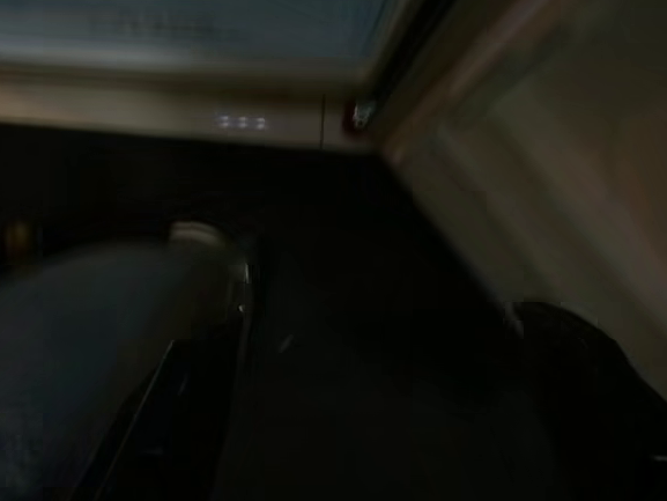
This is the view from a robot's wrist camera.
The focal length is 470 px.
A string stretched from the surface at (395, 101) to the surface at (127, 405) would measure 20.9in.
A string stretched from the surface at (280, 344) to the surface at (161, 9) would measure 17.7in.
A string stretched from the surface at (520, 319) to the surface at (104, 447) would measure 3.4in.
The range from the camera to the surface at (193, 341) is 3.1in.
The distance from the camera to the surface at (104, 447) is 2.7in.
